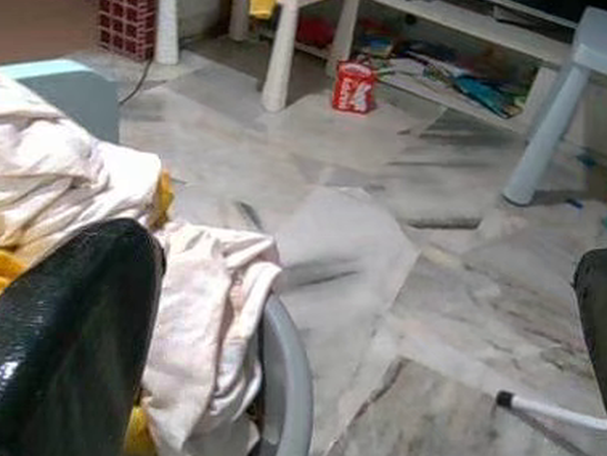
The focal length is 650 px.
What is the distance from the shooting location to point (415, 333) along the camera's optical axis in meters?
1.318

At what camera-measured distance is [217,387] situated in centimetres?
37.3

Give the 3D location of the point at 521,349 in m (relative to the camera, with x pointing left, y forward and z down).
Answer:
(-0.453, 1.335, 0.254)

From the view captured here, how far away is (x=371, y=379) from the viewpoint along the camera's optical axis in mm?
1196

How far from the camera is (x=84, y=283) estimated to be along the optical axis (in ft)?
0.250

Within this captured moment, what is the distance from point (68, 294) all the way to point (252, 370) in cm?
33.2

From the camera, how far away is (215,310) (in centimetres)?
39.4

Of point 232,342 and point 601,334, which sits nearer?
point 601,334

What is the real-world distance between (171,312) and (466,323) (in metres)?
1.082

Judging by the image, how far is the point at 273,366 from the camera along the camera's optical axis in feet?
1.292

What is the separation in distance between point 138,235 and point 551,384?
4.331ft

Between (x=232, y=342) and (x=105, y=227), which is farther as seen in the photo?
(x=232, y=342)

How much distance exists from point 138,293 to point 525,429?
3.969ft

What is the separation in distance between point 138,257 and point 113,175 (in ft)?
1.159

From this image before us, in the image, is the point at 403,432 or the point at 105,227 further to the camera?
the point at 403,432

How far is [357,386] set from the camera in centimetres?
118.0

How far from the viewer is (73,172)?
40.1cm

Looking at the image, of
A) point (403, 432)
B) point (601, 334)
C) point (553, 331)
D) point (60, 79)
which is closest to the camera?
point (601, 334)

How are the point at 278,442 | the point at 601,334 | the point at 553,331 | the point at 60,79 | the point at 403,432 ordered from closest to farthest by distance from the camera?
the point at 601,334, the point at 278,442, the point at 60,79, the point at 403,432, the point at 553,331

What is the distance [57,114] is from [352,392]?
2.811 feet

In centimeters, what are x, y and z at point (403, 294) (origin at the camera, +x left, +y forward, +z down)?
(-21.7, 141.0, 14.7)

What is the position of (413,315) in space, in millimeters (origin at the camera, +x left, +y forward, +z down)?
(-230, 1362, 186)

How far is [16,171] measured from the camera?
388 mm
